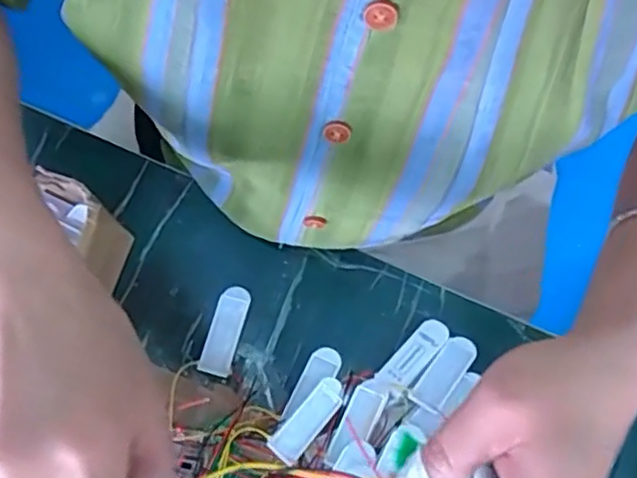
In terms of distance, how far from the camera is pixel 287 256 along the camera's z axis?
43.4 cm

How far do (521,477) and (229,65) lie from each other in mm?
193

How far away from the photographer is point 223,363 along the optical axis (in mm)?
413

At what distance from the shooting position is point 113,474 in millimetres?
208

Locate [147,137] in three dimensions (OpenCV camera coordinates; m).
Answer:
(-0.136, -0.081, 0.509)

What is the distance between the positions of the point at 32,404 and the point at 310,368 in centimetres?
22.5

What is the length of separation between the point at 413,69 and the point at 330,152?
0.06 metres

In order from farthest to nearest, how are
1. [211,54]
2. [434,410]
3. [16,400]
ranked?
[434,410], [211,54], [16,400]

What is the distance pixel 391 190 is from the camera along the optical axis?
32.2 cm

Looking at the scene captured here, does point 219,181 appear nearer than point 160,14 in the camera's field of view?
No

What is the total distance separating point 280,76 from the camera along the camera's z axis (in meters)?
0.27

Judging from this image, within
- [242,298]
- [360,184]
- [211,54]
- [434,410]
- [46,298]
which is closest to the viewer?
[46,298]

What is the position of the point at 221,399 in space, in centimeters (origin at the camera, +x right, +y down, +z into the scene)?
(-6.2, 10.3, 41.1)

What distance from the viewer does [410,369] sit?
403mm

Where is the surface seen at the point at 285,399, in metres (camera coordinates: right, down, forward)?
(-0.021, 0.103, 0.411)

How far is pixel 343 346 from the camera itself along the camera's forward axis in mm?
422

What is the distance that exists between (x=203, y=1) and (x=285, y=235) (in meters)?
0.18

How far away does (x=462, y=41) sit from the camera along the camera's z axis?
24.9cm

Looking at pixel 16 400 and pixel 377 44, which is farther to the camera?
pixel 377 44

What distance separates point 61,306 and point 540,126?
20.9 cm

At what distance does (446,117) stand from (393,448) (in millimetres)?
198

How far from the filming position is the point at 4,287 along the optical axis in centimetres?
23.1

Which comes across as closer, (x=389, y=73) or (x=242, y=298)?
(x=389, y=73)
